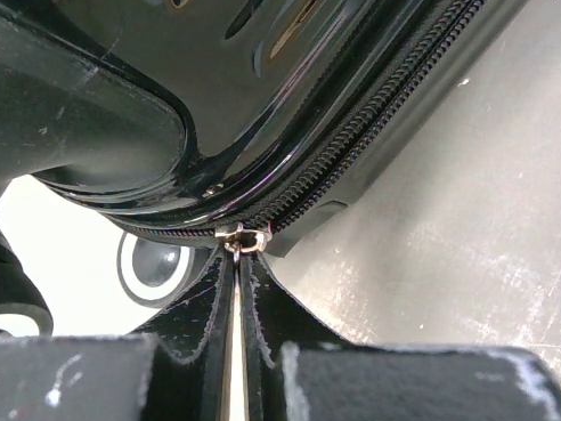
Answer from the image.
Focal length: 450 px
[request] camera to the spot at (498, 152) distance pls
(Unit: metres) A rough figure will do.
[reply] 0.21 metres
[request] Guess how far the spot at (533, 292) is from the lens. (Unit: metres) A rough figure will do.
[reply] 0.20 metres
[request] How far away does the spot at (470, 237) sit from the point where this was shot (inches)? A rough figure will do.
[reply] 8 inches
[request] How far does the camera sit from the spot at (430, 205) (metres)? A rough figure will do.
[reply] 0.23 metres
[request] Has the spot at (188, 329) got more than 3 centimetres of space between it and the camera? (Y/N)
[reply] Y
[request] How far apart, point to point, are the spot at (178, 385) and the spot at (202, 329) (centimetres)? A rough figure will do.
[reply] 4 centimetres
